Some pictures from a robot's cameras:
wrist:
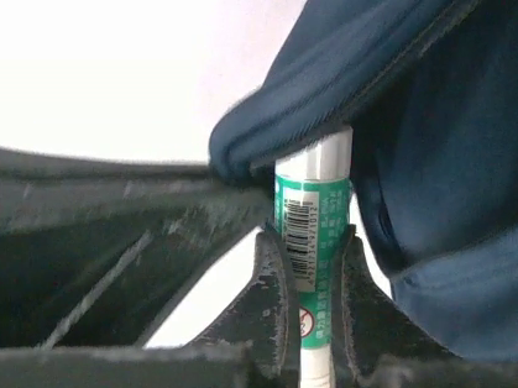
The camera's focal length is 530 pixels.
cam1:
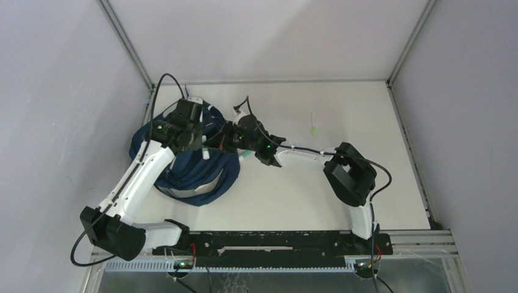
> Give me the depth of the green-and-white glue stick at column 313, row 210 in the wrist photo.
about 12.9 centimetres
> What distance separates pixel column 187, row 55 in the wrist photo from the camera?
about 51.5 centimetres
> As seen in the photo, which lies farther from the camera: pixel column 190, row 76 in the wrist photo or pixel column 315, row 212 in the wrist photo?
pixel column 190, row 76 in the wrist photo
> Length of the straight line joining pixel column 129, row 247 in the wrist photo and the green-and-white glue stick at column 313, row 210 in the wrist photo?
about 5.5 centimetres
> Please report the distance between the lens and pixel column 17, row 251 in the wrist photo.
about 13.8 centimetres
